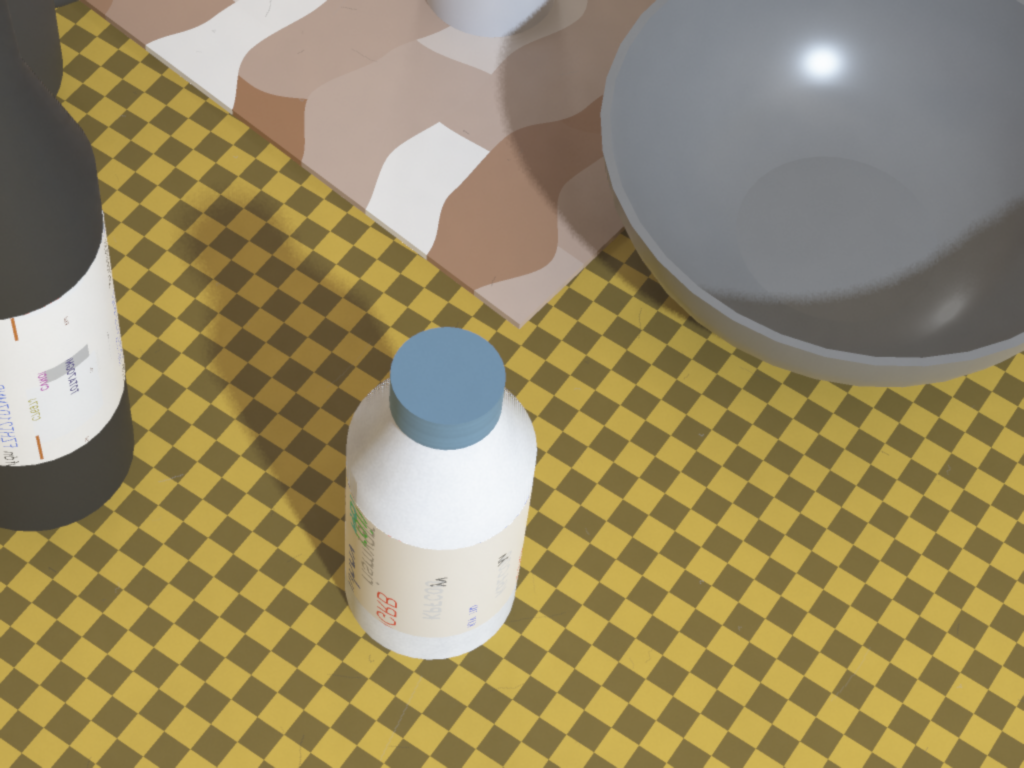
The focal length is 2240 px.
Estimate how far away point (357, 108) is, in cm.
77.3
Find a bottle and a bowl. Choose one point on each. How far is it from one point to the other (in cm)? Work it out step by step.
Bottle: pixel (437, 497), depth ≈ 59.4 cm
Bowl: pixel (829, 178), depth ≈ 76.6 cm
Difference across the image ≈ 16.3 cm
Depth difference = 76.6 − 59.4 = 17.2 cm
Total distance = √(difference across the image² + depth difference²) = √(16.3² + 17.2²) = 23.7 cm
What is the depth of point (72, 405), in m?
0.632
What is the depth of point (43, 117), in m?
0.556
